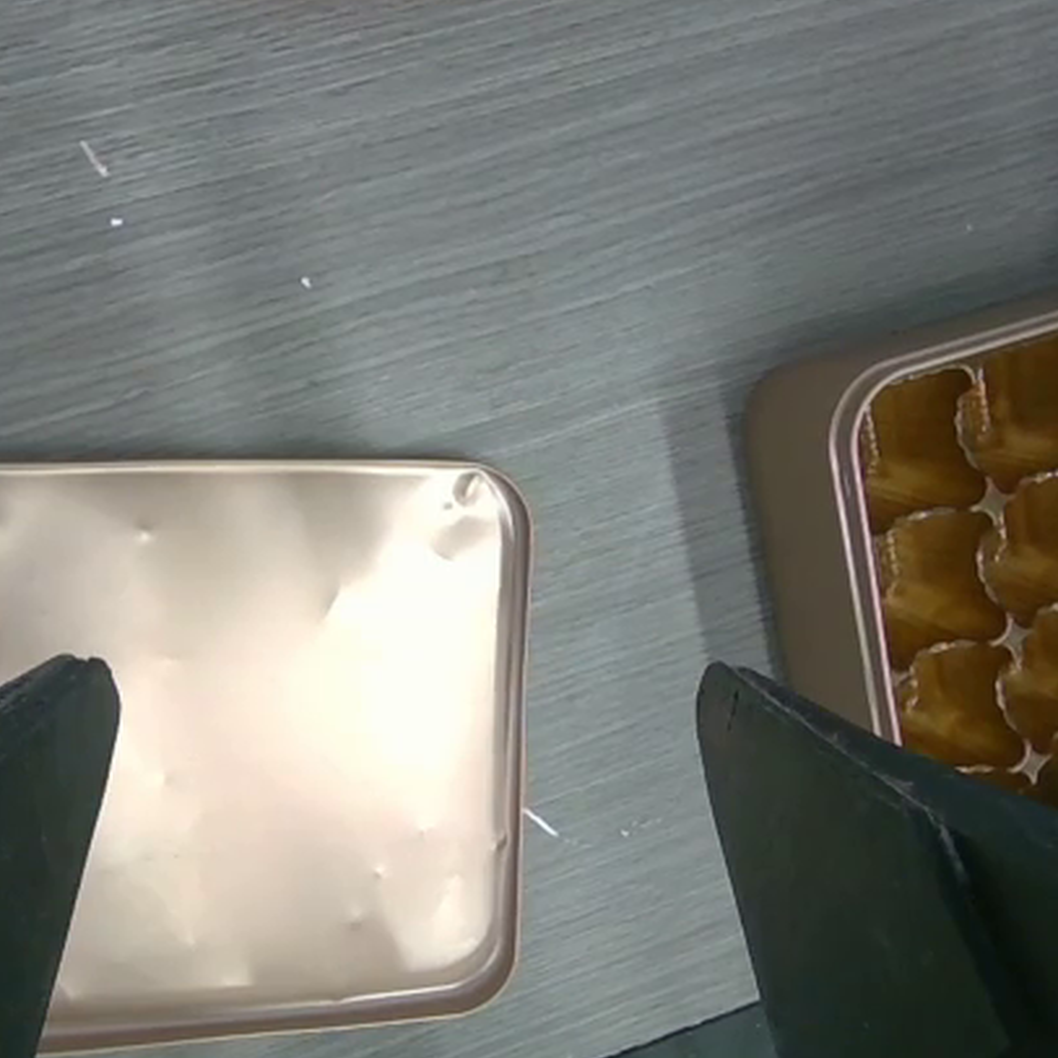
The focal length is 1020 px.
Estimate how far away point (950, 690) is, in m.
0.34
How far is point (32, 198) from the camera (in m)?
0.28
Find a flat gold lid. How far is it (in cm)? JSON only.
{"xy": [217, 729], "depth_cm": 31.6}
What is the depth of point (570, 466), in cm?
32.4
